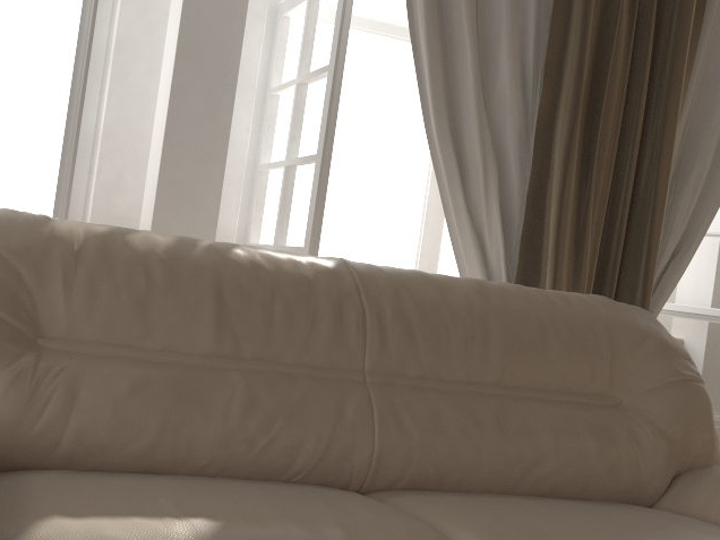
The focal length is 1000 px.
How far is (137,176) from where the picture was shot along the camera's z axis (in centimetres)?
333

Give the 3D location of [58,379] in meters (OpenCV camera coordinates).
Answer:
(-0.53, 0.19, 1.73)

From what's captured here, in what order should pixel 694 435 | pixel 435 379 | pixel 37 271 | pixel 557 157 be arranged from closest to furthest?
pixel 37 271
pixel 435 379
pixel 694 435
pixel 557 157

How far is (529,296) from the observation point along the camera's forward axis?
7.70ft

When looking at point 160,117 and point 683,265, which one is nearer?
point 160,117

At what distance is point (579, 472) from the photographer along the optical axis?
213 centimetres

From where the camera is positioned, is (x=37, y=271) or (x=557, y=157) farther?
(x=557, y=157)

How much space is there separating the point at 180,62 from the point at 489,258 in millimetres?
1100

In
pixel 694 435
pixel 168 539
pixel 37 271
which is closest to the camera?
pixel 168 539

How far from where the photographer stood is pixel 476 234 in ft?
9.83

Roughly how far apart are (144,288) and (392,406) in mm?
539

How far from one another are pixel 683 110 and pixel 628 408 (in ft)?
4.39

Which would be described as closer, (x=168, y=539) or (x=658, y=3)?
(x=168, y=539)

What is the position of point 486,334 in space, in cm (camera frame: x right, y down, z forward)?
(27, 14, 218)

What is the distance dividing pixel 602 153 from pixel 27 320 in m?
1.92

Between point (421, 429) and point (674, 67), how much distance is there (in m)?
1.70

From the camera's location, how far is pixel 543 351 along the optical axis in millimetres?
2224

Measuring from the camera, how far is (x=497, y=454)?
2.05 m

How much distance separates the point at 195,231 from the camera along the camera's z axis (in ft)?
9.97

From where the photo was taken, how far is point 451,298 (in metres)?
2.22

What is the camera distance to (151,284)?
1908 mm

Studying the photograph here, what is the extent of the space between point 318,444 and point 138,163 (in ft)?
5.62

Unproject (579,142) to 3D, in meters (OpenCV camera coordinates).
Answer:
(0.66, -0.38, 3.03)
